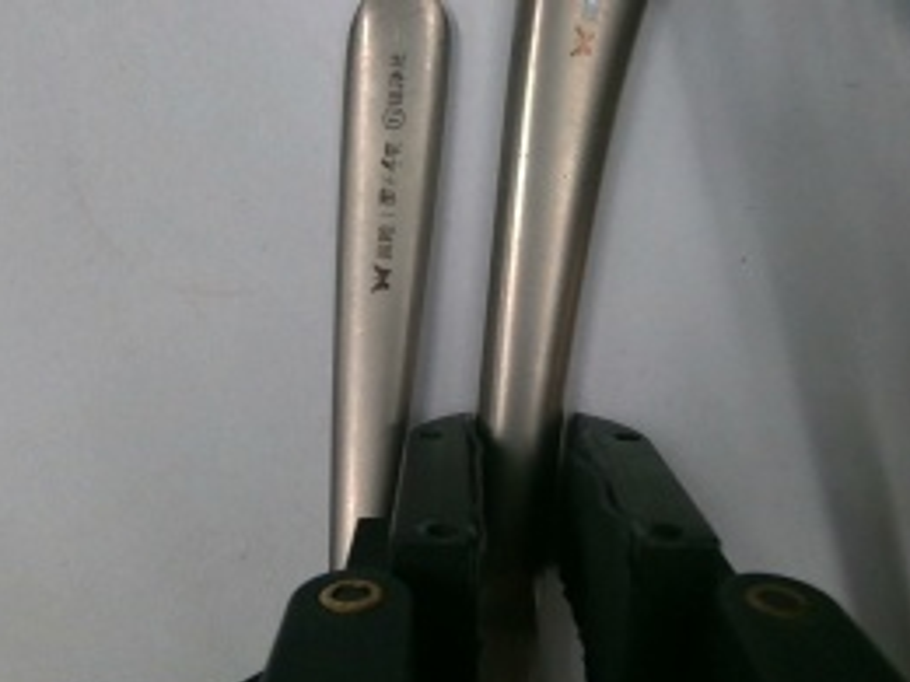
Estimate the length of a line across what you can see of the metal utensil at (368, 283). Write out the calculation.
Real size: about 1.1 cm
Endpoints: (339, 281), (423, 287)
Size in pixels = sqrt((423 - 339)^2 + (287 - 281)^2) = 84 px
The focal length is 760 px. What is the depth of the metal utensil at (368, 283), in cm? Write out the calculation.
Distance = focal length * real size / size in pixels = 760 * 1.1 / 84 = 10.0 cm
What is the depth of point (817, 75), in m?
0.096
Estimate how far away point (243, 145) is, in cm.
9.9
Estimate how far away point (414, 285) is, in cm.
9.9
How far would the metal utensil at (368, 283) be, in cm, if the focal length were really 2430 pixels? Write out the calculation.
Distance = focal length * real size / size in pixels = 2430 * 1.1 / 84 = 31.8 cm
